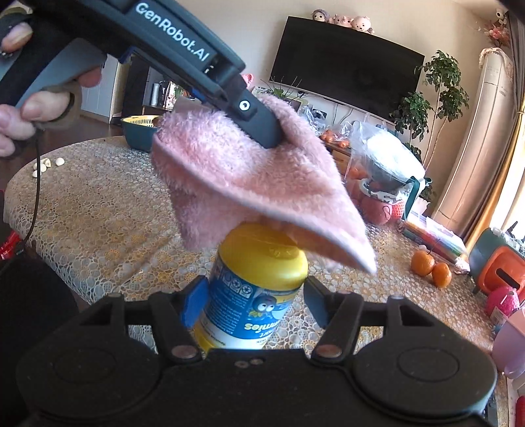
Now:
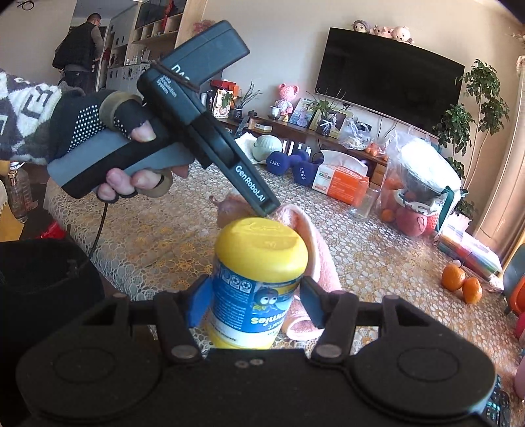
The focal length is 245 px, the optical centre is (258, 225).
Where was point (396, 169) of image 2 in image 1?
[360, 159]
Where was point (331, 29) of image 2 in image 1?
[289, 17]
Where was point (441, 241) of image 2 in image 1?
[406, 227]
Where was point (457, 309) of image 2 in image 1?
[430, 293]
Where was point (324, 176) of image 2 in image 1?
hidden
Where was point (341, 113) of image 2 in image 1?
[296, 100]
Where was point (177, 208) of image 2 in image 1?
[145, 212]
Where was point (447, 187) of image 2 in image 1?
[412, 177]
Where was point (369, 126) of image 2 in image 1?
[324, 114]
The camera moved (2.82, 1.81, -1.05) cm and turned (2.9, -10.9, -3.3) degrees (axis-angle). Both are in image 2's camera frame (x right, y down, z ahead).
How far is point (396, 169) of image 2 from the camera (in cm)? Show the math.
In image 1: (360, 159)
Lens distortion: too large to triangulate
Depth ≈ 48.6 cm
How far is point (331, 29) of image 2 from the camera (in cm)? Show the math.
In image 1: (289, 17)
Lens distortion: too large to triangulate
Depth ≈ 154.4 cm
